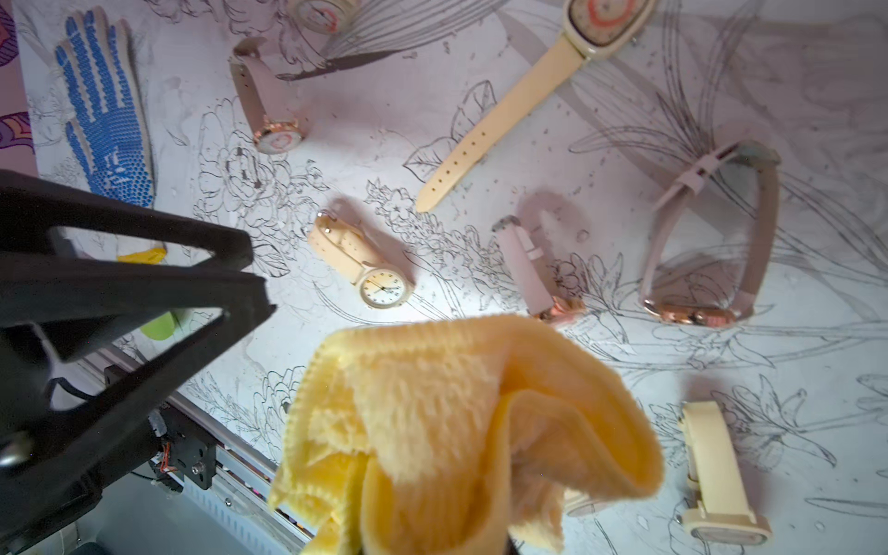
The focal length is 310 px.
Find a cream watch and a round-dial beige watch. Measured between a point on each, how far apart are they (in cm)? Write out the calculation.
Cream watch: pixel (384, 282), depth ≈ 20.1 cm
Round-dial beige watch: pixel (273, 122), depth ≈ 19.6 cm
Difference across the image ≈ 11.6 cm
Depth difference = 20.1 − 19.6 = 0.5 cm
Straight-line distance = √(difference across the image² + depth difference²) = √(11.6² + 0.5²) = 11.6 cm
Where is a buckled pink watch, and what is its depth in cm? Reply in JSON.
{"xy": [747, 153], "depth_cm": 12.8}
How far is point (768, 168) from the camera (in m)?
0.125
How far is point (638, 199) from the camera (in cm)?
15.5
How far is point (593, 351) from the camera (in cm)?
17.7
